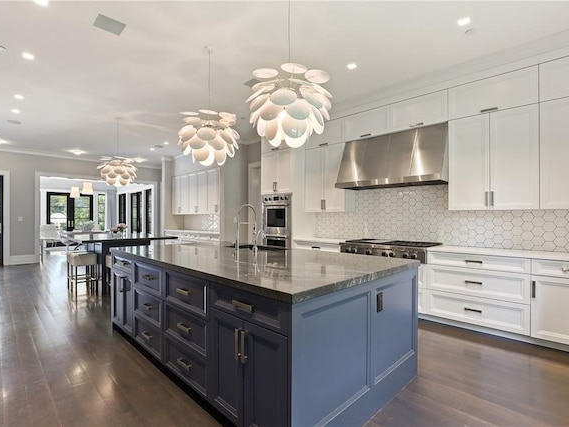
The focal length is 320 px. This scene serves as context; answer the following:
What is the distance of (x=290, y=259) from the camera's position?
8.13 ft

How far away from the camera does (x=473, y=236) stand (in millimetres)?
3803

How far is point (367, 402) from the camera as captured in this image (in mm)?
1883

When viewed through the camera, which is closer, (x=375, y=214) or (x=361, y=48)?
(x=361, y=48)

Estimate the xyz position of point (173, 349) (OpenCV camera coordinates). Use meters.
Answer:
(-0.81, 0.99, 2.29)

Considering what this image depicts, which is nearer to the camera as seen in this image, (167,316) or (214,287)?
(214,287)

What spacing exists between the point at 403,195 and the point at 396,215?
0.97 feet

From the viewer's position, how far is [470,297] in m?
3.35

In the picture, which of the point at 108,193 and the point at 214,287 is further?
the point at 108,193

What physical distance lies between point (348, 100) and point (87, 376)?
434cm

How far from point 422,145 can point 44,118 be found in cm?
599

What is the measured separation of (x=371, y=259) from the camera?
7.99 ft

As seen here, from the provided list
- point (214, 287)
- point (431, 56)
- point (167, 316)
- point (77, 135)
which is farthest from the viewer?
point (77, 135)

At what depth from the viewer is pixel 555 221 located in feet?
10.8

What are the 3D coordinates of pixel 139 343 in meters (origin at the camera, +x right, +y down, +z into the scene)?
(-1.27, 1.14, 2.76)

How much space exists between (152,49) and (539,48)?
3797mm

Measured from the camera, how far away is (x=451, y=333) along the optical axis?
334 centimetres

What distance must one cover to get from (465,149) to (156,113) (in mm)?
4494

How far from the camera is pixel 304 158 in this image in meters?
5.30

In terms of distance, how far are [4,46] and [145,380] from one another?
11.2 feet

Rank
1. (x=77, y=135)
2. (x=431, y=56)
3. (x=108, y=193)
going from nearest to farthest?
(x=431, y=56), (x=77, y=135), (x=108, y=193)

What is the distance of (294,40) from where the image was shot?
3.03 m

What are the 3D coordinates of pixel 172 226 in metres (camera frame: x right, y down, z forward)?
(-3.23, 0.37, 9.10)
